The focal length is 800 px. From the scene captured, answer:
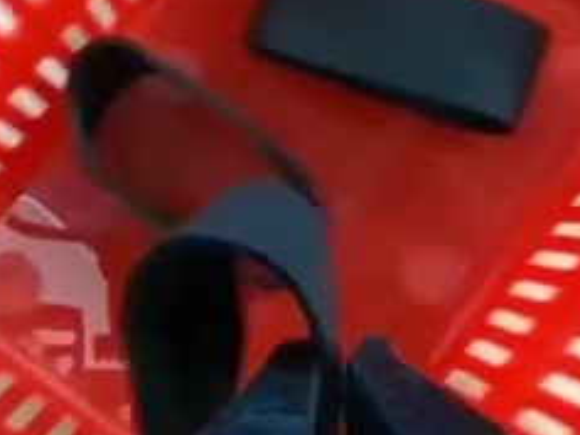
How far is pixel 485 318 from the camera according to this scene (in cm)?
15.3

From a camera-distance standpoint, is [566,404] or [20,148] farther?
[20,148]

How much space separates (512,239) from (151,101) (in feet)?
0.246

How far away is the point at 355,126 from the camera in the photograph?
0.157 m

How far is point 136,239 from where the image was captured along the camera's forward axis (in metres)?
0.152

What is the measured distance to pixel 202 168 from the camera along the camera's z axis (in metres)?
0.153

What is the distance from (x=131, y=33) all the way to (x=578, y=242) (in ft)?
0.300

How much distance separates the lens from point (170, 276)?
4.78 inches

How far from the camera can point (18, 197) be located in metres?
0.150

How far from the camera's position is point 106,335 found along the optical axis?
0.495 feet

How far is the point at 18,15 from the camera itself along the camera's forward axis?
11.7cm

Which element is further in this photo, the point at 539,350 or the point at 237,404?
the point at 539,350

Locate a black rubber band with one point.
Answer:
[202, 261]

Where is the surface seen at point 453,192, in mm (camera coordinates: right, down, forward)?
(32, -5, 158)

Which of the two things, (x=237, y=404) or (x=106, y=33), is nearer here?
(x=237, y=404)

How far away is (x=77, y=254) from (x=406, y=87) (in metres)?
0.068

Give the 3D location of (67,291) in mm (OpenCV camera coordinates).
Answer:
(-42, 14, 150)

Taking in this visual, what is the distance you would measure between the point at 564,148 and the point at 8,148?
10.6 centimetres
